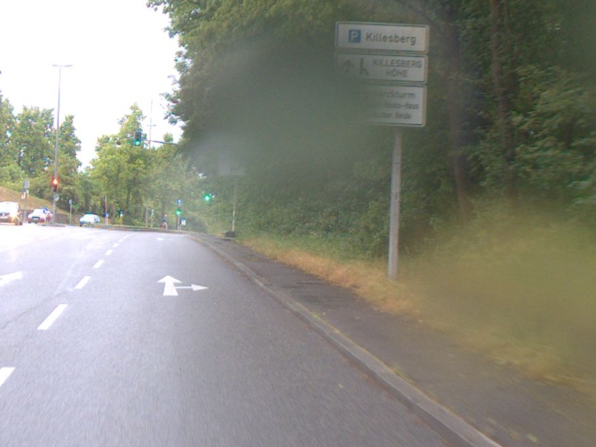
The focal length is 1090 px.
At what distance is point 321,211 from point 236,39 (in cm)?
1491

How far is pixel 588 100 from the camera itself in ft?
43.3

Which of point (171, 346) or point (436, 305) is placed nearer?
point (171, 346)

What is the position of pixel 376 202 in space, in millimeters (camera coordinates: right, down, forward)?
(1826, -477, 26022)

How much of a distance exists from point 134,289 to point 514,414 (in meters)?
11.5

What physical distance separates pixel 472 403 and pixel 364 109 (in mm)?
10322

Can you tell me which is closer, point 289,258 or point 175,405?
point 175,405

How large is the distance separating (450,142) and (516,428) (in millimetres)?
13702

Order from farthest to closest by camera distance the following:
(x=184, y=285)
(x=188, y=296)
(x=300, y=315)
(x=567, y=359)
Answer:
(x=184, y=285) → (x=188, y=296) → (x=300, y=315) → (x=567, y=359)

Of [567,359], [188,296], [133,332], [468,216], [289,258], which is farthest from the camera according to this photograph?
[289,258]

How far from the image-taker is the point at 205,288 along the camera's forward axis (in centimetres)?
1929

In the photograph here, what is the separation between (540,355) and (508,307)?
1.94 meters

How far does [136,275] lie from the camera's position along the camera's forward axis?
72.3 feet

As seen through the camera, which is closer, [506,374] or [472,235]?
[506,374]

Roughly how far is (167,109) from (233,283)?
73.3 feet

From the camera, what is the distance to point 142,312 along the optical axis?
14739 millimetres

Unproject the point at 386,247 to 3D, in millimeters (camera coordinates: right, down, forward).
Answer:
(1921, 483, 24299)

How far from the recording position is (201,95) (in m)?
33.6

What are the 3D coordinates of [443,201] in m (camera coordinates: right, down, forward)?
(2.82, -0.43, 21.85)

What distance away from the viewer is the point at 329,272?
21595 millimetres

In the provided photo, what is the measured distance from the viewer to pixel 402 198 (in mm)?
25901

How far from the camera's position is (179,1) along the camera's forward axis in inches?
899

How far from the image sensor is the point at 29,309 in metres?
14.6
